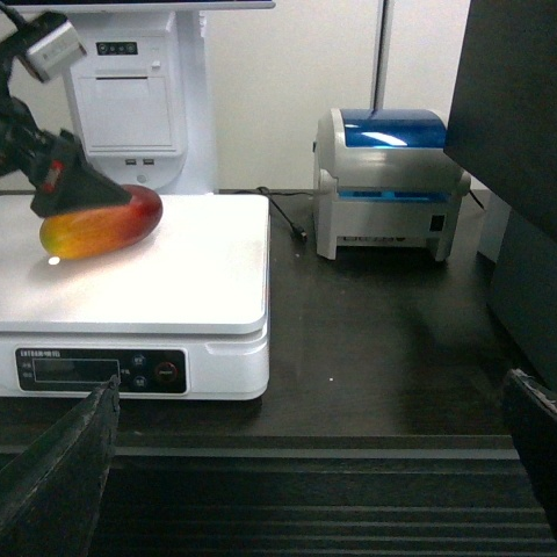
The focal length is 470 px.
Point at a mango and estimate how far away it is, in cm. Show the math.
Position in the image: (101, 224)
Edges: (45, 249), (161, 202)
Span in pixels = √((161 − 45)² + (249 − 202)²) = 125 px
Real span ≈ 11.1 cm
Depth = focal length × real span ÷ span in pixels = 470 × 11.1 ÷ 125 = 41.7 cm
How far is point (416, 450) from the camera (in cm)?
36.9
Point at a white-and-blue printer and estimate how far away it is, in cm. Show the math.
Position in the image: (391, 175)
Edges: (315, 183), (469, 186)
Span in pixels = √((469 − 315)² + (186 − 183)²) = 154 px
Real span ≈ 18.6 cm
Depth = focal length × real span ÷ span in pixels = 470 × 18.6 ÷ 154 = 56.8 cm
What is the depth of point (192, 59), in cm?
57.3
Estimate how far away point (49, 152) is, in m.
0.34
